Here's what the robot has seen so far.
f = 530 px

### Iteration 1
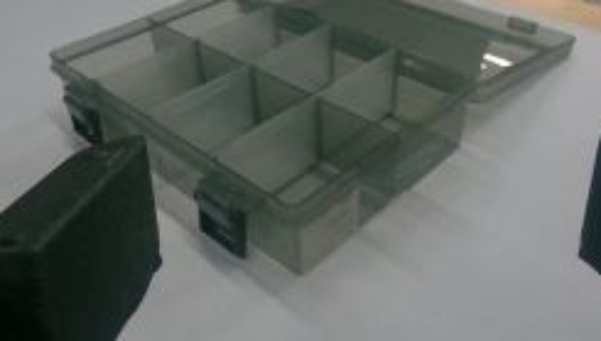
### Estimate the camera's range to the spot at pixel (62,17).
0.447 meters


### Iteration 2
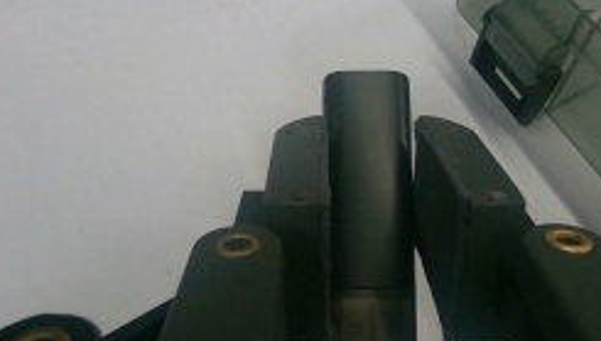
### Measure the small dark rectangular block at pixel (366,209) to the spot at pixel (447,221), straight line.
0.019 meters

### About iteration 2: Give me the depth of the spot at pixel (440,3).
0.180 meters

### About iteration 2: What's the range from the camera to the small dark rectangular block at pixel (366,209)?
0.097 meters


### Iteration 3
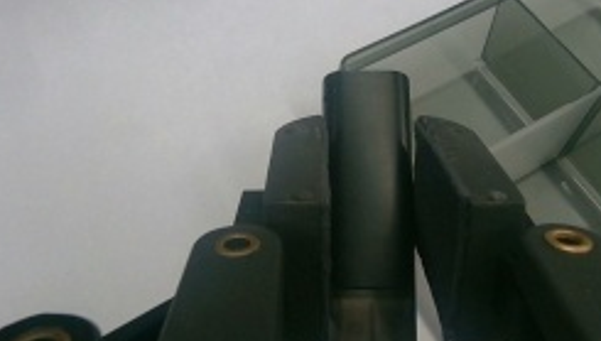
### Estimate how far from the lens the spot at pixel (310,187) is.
0.082 meters

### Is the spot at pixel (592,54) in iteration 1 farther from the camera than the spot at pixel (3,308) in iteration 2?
yep

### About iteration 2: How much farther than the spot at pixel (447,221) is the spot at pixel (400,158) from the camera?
0.021 meters

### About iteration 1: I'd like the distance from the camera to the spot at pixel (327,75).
0.332 meters

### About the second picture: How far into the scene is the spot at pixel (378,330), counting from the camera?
0.090 meters

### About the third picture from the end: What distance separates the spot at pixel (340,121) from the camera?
0.254 meters

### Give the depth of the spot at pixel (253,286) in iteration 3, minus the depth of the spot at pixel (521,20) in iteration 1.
-0.308 meters

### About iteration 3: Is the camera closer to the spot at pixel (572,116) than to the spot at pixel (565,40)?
yep

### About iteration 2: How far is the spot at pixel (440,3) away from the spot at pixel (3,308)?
0.162 meters

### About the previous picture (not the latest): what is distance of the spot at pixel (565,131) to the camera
0.150 meters

